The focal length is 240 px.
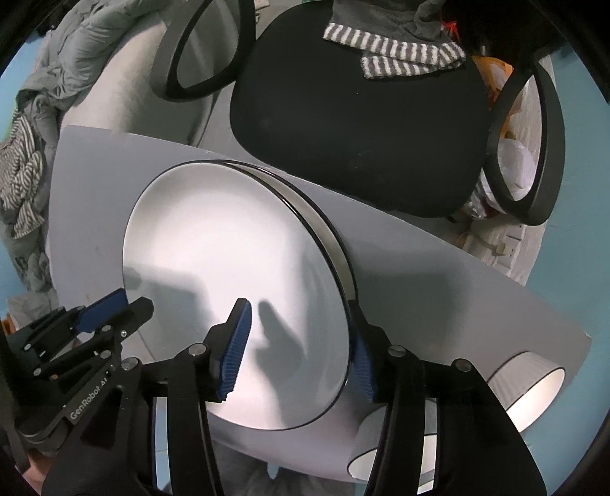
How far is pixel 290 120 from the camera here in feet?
1.07

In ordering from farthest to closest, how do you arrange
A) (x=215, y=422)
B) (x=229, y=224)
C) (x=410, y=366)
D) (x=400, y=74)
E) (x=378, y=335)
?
(x=400, y=74) > (x=215, y=422) > (x=229, y=224) > (x=378, y=335) > (x=410, y=366)

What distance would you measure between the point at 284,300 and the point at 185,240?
7.5 cm

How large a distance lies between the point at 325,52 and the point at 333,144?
0.17 m

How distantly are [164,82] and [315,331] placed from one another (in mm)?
322

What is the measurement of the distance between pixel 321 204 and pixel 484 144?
35.2 centimetres

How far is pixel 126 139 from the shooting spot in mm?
153

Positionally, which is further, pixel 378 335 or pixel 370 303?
pixel 370 303

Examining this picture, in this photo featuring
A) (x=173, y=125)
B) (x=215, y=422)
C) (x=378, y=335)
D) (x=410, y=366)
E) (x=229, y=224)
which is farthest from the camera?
(x=173, y=125)

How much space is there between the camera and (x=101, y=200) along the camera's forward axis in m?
0.17

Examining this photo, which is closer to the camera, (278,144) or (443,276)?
(443,276)

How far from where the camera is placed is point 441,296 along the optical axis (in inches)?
5.54

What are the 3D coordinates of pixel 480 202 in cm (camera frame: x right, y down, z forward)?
(48.0, -11.9, 46.5)

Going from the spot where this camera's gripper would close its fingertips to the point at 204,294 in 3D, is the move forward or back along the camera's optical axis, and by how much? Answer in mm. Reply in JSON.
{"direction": "forward", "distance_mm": 25}

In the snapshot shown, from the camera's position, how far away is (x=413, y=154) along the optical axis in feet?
1.00

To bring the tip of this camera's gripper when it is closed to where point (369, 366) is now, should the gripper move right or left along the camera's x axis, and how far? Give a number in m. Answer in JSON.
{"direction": "right", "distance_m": 0.025}

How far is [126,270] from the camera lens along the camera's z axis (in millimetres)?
136

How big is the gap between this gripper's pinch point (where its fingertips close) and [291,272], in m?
0.02

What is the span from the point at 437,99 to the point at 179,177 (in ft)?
1.26

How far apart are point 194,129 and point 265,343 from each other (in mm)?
758

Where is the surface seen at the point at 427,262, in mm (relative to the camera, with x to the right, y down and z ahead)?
(87, 10, 138)

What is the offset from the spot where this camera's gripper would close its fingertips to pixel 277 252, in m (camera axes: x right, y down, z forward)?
(-0.012, -0.034, 0.003)

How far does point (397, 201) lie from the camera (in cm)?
34.1

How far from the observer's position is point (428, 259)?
13.8 cm

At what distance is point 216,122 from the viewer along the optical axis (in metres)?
0.77

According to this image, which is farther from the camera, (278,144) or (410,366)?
(278,144)

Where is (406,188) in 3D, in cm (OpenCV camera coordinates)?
(16.9, -9.1, 32.5)
